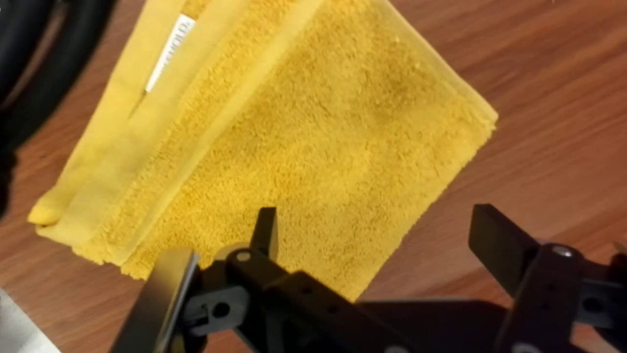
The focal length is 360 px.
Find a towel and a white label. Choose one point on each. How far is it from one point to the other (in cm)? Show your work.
Towel: at (323, 123), depth ≈ 17.9 cm
White label: at (186, 22), depth ≈ 16.4 cm
Offset across the image ≈ 7.7 cm
Depth offset = 17.9 - 16.4 = 1.5 cm
Straight-line distance = √(offset across the image² + depth offset²) = √(7.7² + 1.5²) = 7.8 cm
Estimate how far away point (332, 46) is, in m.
0.167
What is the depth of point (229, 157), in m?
0.182
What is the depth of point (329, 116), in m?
0.178
